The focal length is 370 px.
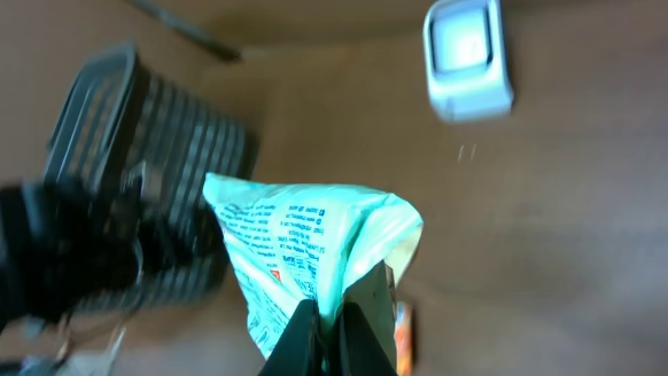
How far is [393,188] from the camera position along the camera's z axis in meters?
0.531

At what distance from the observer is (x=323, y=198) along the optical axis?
10.2 centimetres

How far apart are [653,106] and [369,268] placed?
16.91 inches

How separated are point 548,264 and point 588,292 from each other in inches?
1.68

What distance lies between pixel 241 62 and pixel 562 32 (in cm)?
68.1

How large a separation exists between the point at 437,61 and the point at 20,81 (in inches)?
33.16

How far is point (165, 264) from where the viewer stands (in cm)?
41.7

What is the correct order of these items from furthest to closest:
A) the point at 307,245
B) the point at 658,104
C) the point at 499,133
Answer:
the point at 499,133
the point at 658,104
the point at 307,245

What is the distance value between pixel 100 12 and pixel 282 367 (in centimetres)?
106.2

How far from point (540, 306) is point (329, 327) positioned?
0.378 meters

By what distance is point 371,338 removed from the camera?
72 mm

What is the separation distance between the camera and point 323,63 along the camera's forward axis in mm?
702

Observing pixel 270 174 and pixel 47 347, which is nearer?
pixel 270 174

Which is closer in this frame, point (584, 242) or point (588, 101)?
point (584, 242)

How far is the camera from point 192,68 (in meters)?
1.052

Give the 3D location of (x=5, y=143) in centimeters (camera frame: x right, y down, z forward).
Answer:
(-67.6, -9.1, 75.7)

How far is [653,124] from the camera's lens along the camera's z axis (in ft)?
1.194

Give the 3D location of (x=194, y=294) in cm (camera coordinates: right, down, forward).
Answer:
(-24.5, 18.7, 65.5)

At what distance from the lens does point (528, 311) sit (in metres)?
0.387

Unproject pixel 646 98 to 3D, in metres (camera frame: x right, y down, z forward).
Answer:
(0.317, -0.091, 0.373)

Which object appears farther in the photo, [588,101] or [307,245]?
[588,101]

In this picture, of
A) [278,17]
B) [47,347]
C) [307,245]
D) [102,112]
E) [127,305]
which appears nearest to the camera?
[307,245]

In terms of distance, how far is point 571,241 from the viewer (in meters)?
0.380
